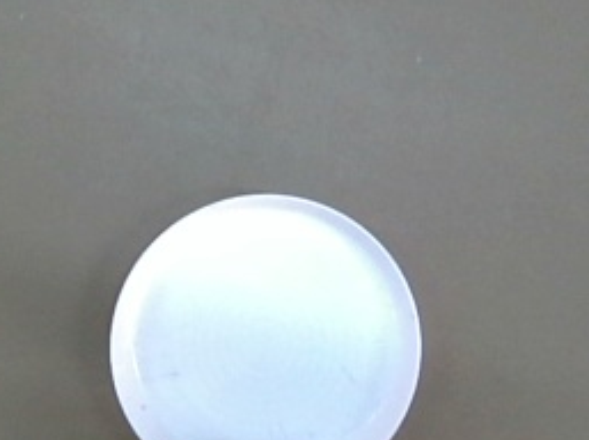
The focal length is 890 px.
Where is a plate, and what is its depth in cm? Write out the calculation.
Position in the image: (266, 342)
Endpoints: (111, 348), (420, 348)
Size in the image = 420 - 111 = 309 px
True size: about 18.5 cm
Distance = focal length * true size / size in the image = 890 * 18.5 / 309 = 53.3 cm
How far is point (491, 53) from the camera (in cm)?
53.7
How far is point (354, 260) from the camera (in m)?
0.531
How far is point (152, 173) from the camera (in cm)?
54.1
